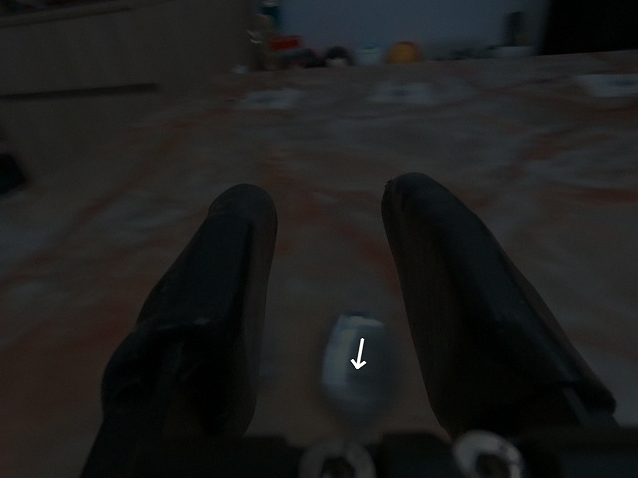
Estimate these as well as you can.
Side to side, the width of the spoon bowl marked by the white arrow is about 3.6 cm.
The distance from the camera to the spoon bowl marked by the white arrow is 18.6 cm.
